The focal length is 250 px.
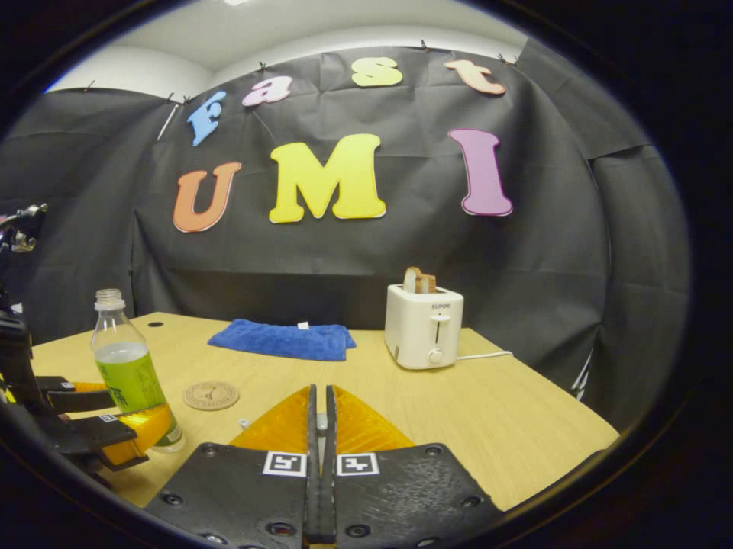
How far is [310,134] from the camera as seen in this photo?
678 millimetres

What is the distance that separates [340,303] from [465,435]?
1.698 ft

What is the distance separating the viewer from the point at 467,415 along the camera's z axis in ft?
0.89

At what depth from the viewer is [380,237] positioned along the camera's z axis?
2.150ft

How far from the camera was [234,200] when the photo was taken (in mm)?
710

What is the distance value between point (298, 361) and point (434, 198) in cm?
57.1

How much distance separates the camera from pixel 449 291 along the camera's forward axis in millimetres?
498

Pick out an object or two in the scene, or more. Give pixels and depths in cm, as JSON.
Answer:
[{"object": "blue cloth", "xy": [282, 339], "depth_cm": 54.5}, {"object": "coaster", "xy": [211, 396], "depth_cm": 27.0}]

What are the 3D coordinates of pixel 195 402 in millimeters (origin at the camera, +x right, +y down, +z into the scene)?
(-240, 215, 241)

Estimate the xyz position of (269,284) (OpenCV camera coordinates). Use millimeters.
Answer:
(-290, 35, 691)

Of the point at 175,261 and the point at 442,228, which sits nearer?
the point at 442,228

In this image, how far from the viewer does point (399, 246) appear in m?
0.65

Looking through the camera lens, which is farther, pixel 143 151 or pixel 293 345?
pixel 143 151

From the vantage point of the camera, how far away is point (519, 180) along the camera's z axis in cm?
55.9

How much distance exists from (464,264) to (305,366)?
0.50 meters

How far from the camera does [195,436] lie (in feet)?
0.56

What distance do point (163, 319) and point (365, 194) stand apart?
0.83 m

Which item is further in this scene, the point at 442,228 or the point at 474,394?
the point at 442,228
